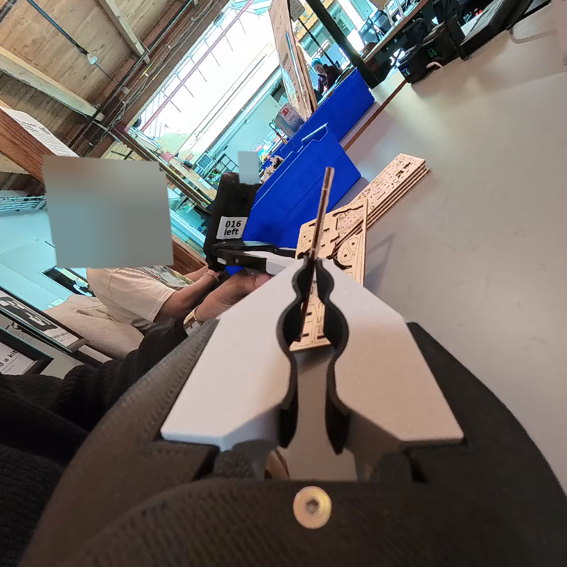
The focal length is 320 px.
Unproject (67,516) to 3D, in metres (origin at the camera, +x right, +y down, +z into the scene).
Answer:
(-0.035, 0.038, 0.056)

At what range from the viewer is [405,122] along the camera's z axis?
0.556 metres

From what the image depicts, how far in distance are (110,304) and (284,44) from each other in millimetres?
1172

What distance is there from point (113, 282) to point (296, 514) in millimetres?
1290

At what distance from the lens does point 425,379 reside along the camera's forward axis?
0.073m

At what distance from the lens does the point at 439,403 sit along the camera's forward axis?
0.067 meters

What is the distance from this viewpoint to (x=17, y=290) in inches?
153.75

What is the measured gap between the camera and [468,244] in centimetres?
21.8

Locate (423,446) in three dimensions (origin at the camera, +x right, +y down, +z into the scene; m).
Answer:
(0.028, 0.032, 0.059)

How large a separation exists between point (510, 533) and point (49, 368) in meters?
0.995

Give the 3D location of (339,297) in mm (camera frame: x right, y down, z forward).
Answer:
(20, 5, 103)

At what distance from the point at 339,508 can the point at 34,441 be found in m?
0.403

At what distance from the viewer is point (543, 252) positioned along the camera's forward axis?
0.538ft

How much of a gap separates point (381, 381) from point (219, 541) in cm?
4.4

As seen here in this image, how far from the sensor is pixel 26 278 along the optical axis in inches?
162.52

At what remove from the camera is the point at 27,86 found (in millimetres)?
4215

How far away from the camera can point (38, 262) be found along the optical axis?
14.812 ft
